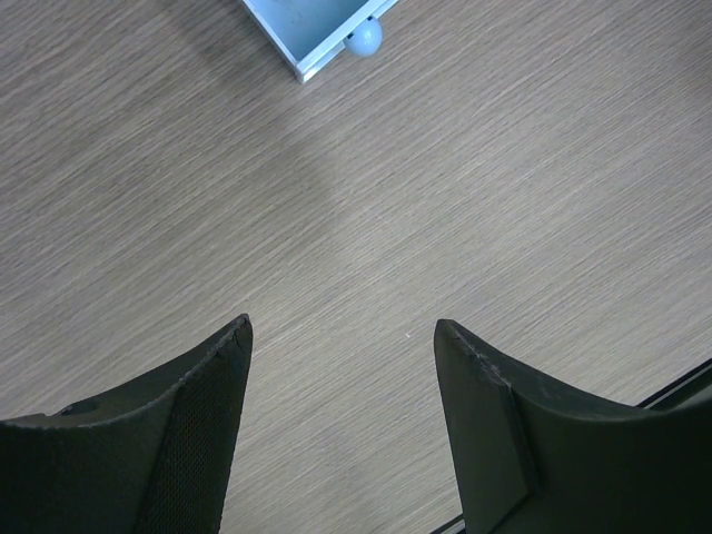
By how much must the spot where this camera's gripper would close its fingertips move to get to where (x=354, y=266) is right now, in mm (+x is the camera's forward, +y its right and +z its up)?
(136, 2, 20)

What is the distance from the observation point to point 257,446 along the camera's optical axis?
314 millimetres

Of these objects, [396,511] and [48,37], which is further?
[396,511]

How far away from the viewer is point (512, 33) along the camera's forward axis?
0.258 meters

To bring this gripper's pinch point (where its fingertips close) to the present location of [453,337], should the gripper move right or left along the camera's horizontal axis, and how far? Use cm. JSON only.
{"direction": "right", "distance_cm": 3.1}

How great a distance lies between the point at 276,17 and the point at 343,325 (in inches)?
7.37

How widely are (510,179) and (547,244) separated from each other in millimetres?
56

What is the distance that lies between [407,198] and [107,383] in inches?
8.95

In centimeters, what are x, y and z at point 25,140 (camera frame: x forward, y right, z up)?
(23.2, -17.8, 6.9)

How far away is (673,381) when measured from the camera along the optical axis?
363mm

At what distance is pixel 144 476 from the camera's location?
68mm

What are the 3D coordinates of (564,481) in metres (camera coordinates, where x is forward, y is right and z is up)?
(0.063, 0.030, -0.031)

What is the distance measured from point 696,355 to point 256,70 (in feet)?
1.317

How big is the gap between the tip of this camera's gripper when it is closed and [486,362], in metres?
0.058

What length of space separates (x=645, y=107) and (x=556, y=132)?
0.212ft

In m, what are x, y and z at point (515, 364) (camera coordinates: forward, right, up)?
(0.101, 0.037, -0.022)

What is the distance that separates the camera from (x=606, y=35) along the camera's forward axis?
26.7 centimetres

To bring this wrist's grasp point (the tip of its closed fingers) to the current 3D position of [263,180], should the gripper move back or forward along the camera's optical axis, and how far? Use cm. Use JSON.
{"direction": "forward", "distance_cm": 11.0}

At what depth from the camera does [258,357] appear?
293 mm

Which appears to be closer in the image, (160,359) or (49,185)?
(49,185)

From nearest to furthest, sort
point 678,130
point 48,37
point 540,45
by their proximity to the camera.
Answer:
point 48,37 < point 540,45 < point 678,130

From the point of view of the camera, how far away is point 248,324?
142 millimetres

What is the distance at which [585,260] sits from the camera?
31.3 cm

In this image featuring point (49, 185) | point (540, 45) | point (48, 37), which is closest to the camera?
point (48, 37)

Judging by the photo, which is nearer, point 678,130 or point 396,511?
point 678,130

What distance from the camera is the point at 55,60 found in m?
0.224

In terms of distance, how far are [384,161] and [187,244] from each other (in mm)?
129
